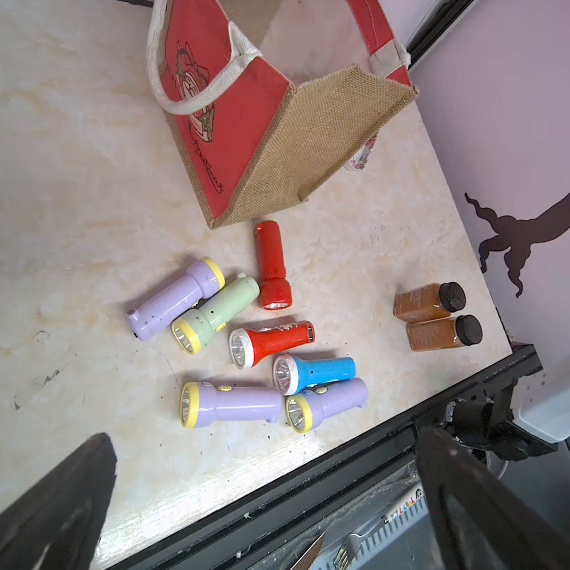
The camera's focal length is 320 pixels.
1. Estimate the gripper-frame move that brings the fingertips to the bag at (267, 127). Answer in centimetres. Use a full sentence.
The gripper should go 0.4 centimeters right, 6.8 centimeters up and 26.7 centimeters forward.
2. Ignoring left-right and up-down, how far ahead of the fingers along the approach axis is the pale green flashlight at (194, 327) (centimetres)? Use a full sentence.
Moving straight along its axis, the tool tip reaches the level of the pale green flashlight at (194, 327) after 24.2 centimeters.
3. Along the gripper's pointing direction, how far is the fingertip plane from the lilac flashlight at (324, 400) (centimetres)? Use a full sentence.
The gripper's remaining advance to be level with the lilac flashlight at (324, 400) is 24.4 centimeters.
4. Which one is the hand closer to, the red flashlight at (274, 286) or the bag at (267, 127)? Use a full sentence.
The jaws are nearer to one of the red flashlight at (274, 286) and the bag, namely the bag.
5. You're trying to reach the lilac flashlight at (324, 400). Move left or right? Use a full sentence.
Aligning the TCP with the lilac flashlight at (324, 400) requires a shift to the right.
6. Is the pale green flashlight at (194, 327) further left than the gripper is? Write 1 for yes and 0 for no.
1
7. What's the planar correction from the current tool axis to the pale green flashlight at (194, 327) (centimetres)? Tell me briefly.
Move 7.9 centimeters left and 13.0 centimeters down.
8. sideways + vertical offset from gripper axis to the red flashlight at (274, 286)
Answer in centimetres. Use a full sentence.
It's 1.5 centimeters right and 12.2 centimeters down in the gripper's frame.
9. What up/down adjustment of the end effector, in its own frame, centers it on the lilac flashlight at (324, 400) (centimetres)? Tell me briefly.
Shift 24.2 centimeters down.
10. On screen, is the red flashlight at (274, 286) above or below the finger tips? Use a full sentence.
In the camera image, the red flashlight at (274, 286) is above the finger tips.
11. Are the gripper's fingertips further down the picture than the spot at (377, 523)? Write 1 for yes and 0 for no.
0.
